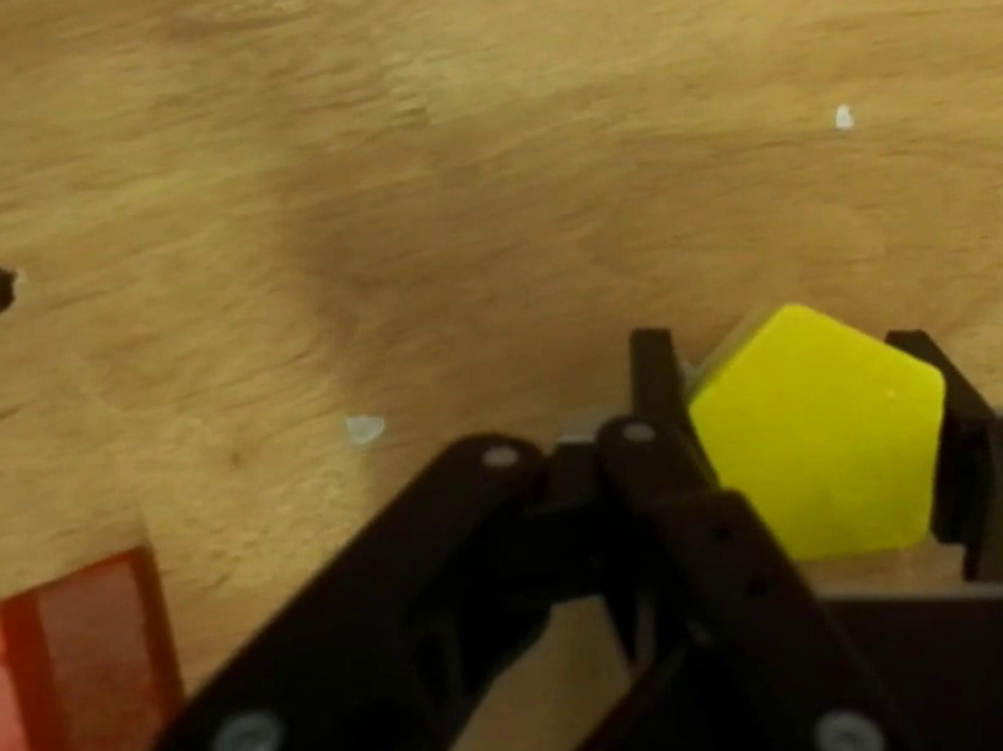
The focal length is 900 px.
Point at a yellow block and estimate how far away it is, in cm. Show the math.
Position in the image: (815, 409)
Edges: (696, 385), (932, 490)
Size in the image = sqrt((932 - 696)^2 + (490 - 385)^2) = 258 px
Real size ≈ 3.9 cm
Distance = focal length * real size / size in the image = 900 * 3.9 / 258 = 13.6 cm
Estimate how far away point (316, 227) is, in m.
0.175
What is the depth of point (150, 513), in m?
0.172
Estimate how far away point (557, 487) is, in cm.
12.0
